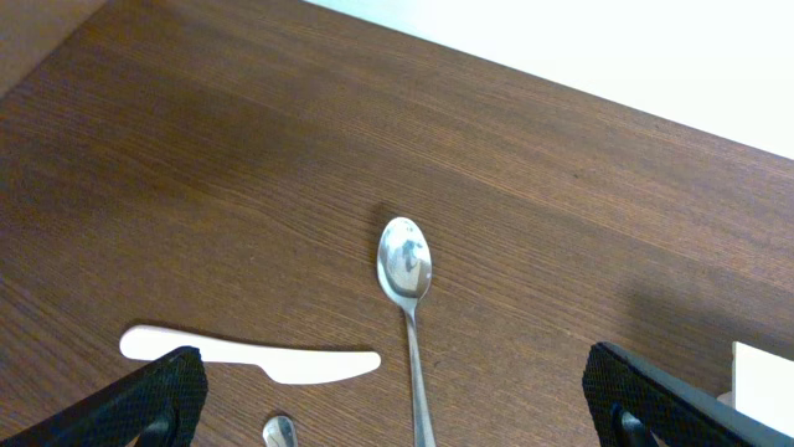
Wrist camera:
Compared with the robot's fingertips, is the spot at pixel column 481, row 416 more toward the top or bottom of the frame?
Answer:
Bottom
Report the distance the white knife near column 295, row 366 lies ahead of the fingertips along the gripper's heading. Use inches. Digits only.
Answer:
5.3
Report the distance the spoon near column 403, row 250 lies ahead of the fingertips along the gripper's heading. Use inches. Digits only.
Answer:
7.4
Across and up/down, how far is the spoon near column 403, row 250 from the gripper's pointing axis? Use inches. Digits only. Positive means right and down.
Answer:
0.2, 2.9
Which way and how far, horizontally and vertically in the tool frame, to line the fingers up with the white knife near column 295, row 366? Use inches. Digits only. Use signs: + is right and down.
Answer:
-2.8, 5.4
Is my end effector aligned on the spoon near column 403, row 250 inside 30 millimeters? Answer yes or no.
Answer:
No
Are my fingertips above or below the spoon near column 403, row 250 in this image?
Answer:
Below
